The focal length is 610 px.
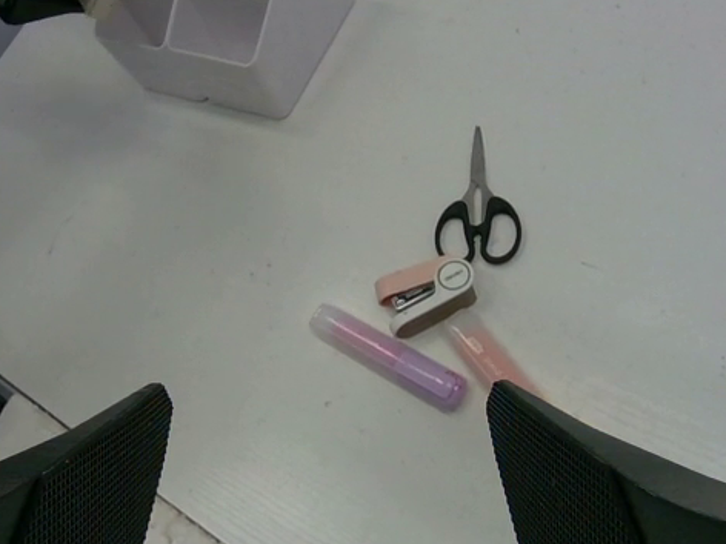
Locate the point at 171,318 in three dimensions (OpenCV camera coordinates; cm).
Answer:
(-15.3, 3.8, 47.6)

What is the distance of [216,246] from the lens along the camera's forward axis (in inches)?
19.42

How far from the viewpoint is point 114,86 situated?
0.618 m

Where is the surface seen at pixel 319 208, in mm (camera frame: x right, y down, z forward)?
(-35, -50, 479)

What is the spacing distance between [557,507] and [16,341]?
1.748 ft

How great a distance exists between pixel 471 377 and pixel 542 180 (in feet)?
0.490

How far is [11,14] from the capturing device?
1.356 ft

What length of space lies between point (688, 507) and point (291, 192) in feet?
1.449

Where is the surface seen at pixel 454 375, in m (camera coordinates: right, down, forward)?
(0.057, 0.065, 0.379)

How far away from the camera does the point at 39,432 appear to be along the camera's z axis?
46.0 cm

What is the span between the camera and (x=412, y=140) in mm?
480

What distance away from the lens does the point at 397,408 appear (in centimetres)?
39.3

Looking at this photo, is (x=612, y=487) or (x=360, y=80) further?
(x=360, y=80)

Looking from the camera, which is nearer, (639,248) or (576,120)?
(639,248)

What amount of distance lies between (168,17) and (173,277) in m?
0.242

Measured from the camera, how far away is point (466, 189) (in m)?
0.446

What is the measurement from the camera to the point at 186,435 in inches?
16.86

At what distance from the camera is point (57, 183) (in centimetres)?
58.4

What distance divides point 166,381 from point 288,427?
0.111 m

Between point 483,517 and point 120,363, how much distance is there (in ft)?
0.987

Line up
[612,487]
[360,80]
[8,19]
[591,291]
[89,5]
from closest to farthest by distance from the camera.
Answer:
1. [612,487]
2. [591,291]
3. [8,19]
4. [89,5]
5. [360,80]

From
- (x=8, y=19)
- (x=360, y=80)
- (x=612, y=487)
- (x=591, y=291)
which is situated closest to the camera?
(x=612, y=487)
